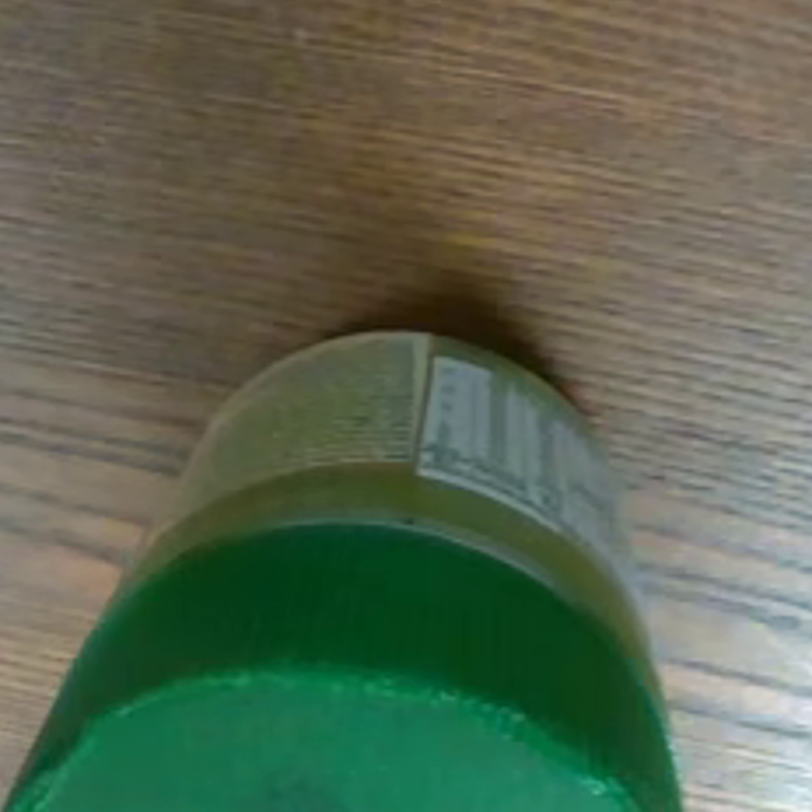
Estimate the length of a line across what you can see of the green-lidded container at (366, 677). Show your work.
Real size ≈ 5.6 cm
Edge pixels: (68, 677), (652, 677)
Size in pixels = 652 - 68 = 584 px
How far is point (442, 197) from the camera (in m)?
0.16
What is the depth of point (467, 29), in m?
0.15
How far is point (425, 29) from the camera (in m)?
0.15
